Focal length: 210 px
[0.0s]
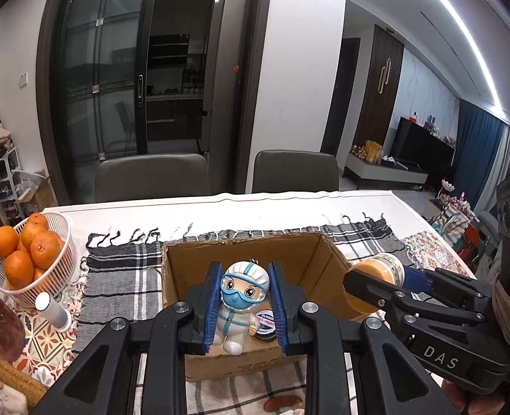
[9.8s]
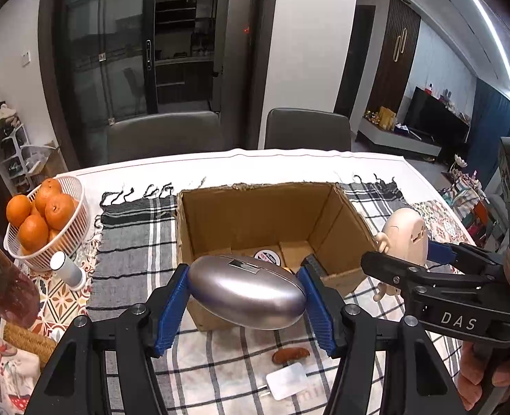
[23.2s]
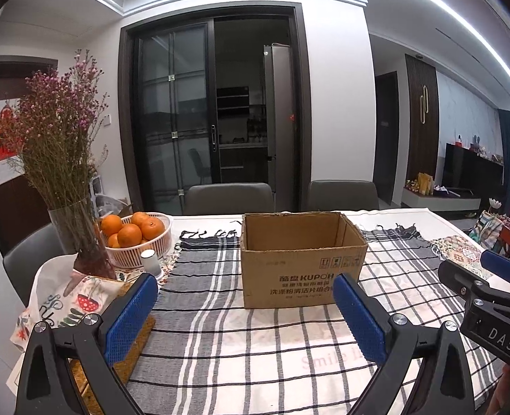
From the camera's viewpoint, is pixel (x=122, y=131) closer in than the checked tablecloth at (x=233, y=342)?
No
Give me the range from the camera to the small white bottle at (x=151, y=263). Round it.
46 centimetres
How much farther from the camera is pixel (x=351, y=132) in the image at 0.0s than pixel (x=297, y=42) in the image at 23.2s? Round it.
135 centimetres
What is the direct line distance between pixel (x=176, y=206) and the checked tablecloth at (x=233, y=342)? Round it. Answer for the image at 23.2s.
169 centimetres
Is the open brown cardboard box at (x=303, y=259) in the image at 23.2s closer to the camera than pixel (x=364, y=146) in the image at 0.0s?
Yes
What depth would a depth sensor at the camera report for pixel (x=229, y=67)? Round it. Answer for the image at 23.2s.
300 centimetres
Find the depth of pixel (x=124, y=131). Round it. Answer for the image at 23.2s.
146 centimetres
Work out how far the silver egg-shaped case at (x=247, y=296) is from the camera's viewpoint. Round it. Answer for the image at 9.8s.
8 centimetres
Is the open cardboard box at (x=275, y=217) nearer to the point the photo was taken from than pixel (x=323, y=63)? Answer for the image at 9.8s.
Yes
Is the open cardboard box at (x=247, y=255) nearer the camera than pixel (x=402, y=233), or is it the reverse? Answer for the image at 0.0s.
The open cardboard box at (x=247, y=255)
